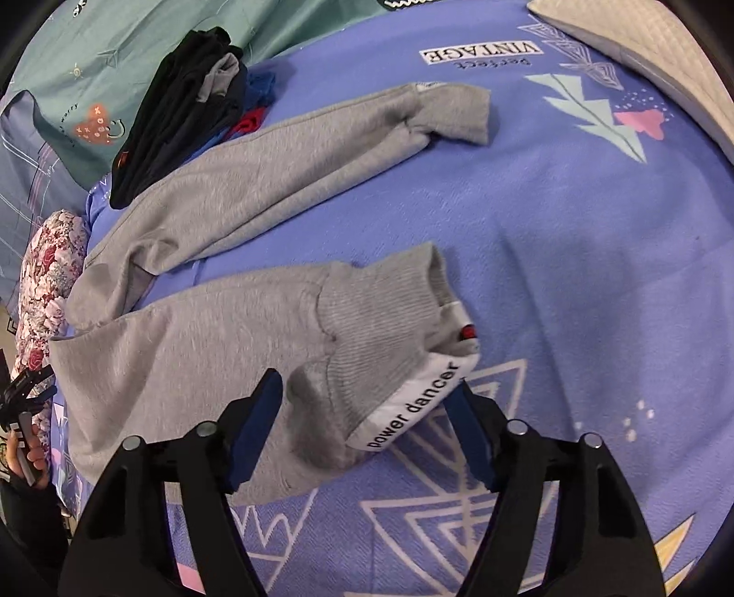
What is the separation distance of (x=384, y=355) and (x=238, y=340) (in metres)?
0.114

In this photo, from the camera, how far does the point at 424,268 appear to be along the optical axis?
0.117 meters

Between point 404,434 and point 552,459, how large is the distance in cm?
7.2

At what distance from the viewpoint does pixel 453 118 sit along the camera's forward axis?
172 millimetres

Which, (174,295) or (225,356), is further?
(174,295)

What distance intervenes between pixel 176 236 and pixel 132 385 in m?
0.155

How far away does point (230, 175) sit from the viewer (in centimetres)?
23.3

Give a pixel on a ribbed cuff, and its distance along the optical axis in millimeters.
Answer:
[381,303], 124 millimeters

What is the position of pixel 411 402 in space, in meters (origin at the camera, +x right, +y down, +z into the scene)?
(0.017, 0.037, 0.095)

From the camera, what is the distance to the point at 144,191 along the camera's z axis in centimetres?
29.5

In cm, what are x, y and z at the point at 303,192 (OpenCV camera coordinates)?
(-4.9, -8.8, 21.7)

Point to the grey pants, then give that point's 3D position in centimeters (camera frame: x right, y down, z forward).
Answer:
(220,322), at (-10.2, 1.6, 18.5)

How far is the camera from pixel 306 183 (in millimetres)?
216

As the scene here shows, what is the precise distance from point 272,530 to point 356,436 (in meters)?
0.089

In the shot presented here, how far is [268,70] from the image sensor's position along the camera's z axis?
343 mm

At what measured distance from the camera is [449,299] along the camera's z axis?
0.126m

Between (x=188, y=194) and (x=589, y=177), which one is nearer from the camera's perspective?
(x=589, y=177)

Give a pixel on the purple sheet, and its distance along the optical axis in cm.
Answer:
(574, 239), 12.9 cm

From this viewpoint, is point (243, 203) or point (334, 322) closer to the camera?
point (334, 322)

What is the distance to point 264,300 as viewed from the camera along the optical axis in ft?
0.523
